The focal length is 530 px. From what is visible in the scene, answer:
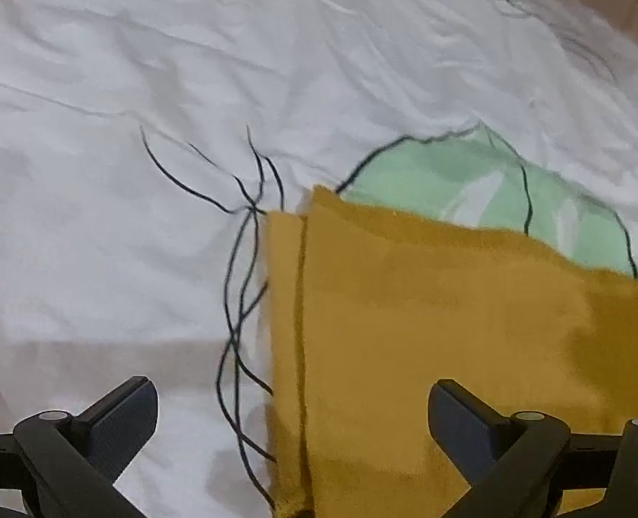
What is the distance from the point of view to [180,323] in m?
0.220

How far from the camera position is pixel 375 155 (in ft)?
1.015

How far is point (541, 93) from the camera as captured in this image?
42.5 cm

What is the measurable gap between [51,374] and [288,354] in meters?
0.098

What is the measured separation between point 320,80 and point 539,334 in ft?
0.689

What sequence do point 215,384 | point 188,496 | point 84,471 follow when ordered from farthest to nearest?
point 215,384
point 188,496
point 84,471

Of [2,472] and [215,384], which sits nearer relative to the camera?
[2,472]

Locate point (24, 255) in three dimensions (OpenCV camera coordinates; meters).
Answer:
(-0.129, -0.002, 0.209)

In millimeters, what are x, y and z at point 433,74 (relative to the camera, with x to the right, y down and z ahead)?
(90, -143, 392)

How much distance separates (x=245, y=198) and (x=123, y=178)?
63 mm

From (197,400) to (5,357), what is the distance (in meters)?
0.081

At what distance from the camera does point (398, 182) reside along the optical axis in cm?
30.5

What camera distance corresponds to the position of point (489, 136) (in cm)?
37.0

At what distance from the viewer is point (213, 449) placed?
7.69 inches

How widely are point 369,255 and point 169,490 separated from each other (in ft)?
0.489

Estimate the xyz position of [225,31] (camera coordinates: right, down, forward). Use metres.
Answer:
(-0.064, -0.158, 0.342)

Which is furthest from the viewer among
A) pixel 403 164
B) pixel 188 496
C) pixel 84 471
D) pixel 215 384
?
pixel 403 164

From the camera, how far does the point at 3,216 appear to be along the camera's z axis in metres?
0.215

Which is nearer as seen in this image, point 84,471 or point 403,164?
point 84,471

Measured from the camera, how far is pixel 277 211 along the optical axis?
0.887 feet

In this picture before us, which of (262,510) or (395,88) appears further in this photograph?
(395,88)

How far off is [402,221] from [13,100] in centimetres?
22.9

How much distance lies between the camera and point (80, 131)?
0.835 ft
